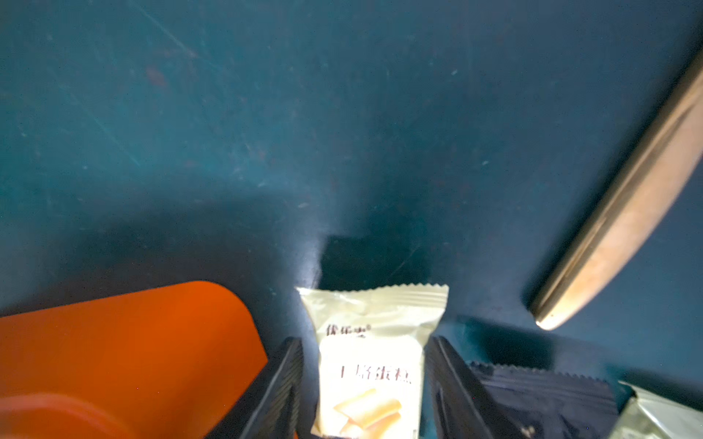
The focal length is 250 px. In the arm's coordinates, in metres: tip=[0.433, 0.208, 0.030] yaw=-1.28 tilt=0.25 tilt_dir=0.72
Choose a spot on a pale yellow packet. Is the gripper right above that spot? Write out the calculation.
Pale yellow packet: pixel (370, 380)
Going straight down, the gripper lands at: (367, 358)
Gap right in the picture ≈ 0.001 m
Gap up in the picture ≈ -0.010 m
Picture right, in the arm's axes = (cos(yaw), sin(yaw)) = (cos(-1.28), sin(-1.28)) = (0.287, -0.958)
Picture up, in the arm's axes = (-sin(yaw), cos(yaw)) = (0.958, 0.287)
Move = gap right × picture right + gap up × picture up = 0.001 × (0.287, -0.958) + (-0.010) × (0.958, 0.287) = (-0.009, -0.004) m
Goal = tip + move = (0.433, 0.208) + (-0.009, -0.004) = (0.424, 0.204) m
Length of the move = √((-0.009)² + (-0.004)²) = 0.010 m
Lined up (within 0.02 m)? 0.010 < 0.02, so yes
